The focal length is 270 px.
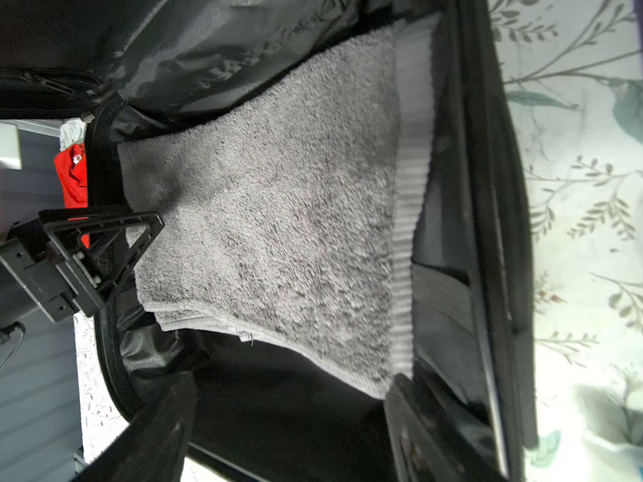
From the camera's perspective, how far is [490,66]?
0.391 feet

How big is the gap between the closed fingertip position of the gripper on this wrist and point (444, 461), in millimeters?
49

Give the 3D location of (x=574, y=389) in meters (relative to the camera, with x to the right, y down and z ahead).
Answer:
(0.163, 0.090, 0.199)

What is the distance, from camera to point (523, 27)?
199 mm

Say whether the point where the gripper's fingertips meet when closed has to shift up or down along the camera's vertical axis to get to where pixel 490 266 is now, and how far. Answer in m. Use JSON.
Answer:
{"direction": "up", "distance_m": 0.038}

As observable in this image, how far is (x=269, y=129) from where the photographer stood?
0.696 ft

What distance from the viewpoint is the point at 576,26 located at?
0.617 feet

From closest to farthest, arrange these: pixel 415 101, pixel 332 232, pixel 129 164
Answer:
pixel 415 101, pixel 332 232, pixel 129 164

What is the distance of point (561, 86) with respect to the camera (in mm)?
193

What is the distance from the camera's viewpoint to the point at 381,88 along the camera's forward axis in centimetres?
15.7

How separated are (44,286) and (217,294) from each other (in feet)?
0.436

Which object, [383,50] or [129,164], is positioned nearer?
[383,50]

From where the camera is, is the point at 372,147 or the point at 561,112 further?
the point at 561,112

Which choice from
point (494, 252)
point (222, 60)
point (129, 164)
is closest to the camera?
point (494, 252)

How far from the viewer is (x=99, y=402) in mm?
508

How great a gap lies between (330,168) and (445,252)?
84 mm

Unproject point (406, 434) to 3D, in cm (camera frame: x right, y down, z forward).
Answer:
(2.4, 5.4, 8.5)

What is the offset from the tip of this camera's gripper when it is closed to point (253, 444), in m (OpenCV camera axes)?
(-0.043, 0.105, 0.121)

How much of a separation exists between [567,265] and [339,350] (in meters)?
0.158

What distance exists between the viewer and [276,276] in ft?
0.720

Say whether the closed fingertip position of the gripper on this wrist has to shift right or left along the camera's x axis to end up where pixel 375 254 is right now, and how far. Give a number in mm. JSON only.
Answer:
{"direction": "right", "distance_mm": 43}

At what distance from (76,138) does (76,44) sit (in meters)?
0.433

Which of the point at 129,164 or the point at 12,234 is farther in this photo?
the point at 129,164

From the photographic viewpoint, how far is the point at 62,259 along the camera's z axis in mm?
168

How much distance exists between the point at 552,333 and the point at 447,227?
4.72 inches

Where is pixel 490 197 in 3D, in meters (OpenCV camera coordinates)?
(0.069, -0.017, 0.121)

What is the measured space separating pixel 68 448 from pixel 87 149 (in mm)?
701
